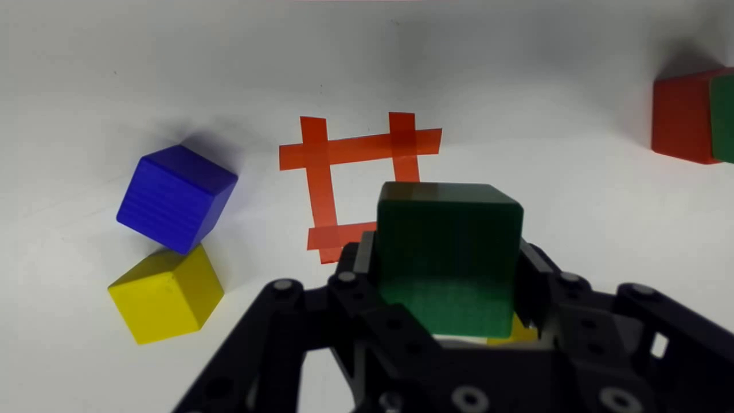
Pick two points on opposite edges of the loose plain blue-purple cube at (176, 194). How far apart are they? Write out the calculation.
True size ≈ 6.9 cm
Edge pixels: (154, 239), (197, 152)
Apparent size = √((197 - 154)² + (239 - 152)²) = 97 px
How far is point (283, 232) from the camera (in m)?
0.309
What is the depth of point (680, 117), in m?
0.251
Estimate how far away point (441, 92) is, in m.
0.275
